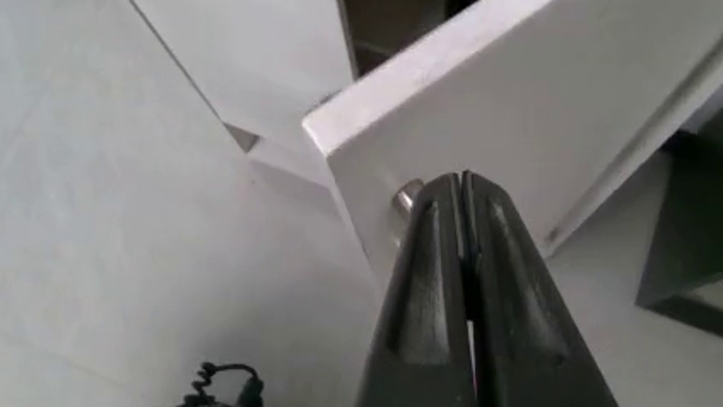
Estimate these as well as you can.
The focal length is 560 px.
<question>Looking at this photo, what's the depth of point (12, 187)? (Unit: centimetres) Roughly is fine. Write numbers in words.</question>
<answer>One hundred twelve centimetres.</answer>
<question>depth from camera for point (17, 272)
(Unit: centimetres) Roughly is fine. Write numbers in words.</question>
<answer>One hundred eight centimetres.</answer>
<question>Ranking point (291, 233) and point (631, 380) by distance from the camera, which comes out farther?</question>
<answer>Point (291, 233).</answer>
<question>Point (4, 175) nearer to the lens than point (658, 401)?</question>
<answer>No.</answer>
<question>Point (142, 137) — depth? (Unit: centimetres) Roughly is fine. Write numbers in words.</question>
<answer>One hundred eleven centimetres.</answer>
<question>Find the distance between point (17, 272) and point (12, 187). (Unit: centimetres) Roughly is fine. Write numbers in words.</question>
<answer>Sixteen centimetres.</answer>
